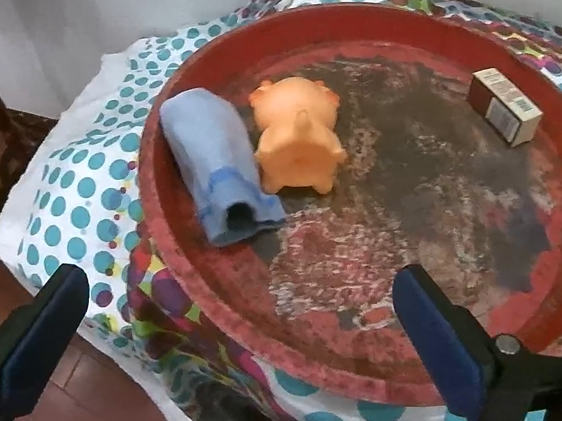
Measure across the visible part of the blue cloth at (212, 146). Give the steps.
Real size ≈ 9.3 cm
Opposite edges: (189, 90), (250, 236)
Size in pixels = √((250 - 189)² + (236 - 90)²) = 158 px
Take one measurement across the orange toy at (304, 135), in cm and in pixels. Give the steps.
Real size ≈ 4.1 cm
Opposite edges: (259, 141), (333, 132)
Size in pixels = √((333 - 259)² + (141 - 132)²) = 75 px
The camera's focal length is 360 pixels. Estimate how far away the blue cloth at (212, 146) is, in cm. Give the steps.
Depth = focal length · real size / size in pixels = 360 · 9.3 / 158 = 21.2 cm
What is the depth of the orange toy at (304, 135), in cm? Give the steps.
Depth = focal length · real size / size in pixels = 360 · 4.1 / 75 = 19.7 cm
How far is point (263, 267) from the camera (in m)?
0.189
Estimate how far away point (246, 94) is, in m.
0.291
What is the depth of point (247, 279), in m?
0.185
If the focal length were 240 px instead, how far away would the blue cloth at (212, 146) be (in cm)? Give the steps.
Depth = focal length · real size / size in pixels = 240 · 9.3 / 158 = 14.1 cm
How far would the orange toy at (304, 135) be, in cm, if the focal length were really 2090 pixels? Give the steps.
Depth = focal length · real size / size in pixels = 2090 · 4.1 / 75 = 114.3 cm
